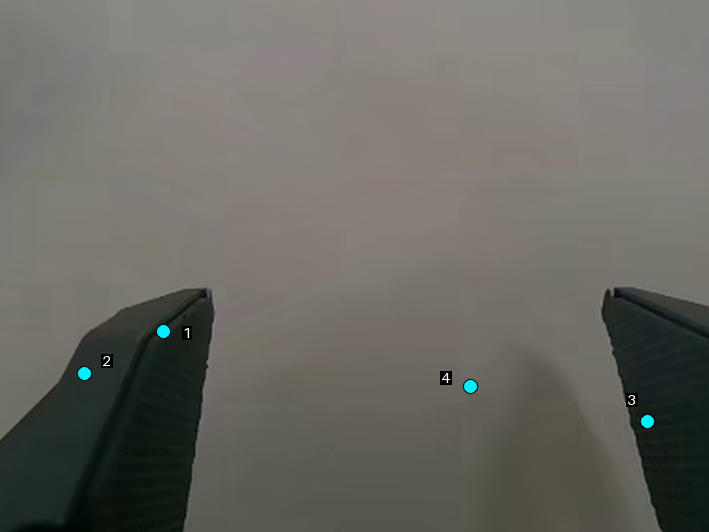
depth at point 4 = 10 centimeters
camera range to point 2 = 7 centimeters
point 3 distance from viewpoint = 9 centimeters
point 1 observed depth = 8 centimeters
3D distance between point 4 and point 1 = 4 centimeters
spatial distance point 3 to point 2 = 7 centimeters
